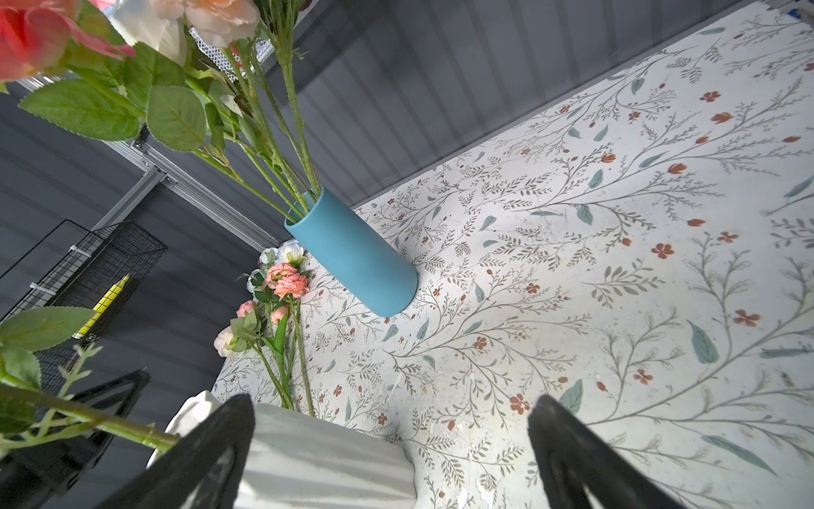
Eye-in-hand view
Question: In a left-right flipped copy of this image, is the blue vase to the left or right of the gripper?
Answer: right

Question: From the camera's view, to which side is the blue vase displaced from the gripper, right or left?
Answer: left

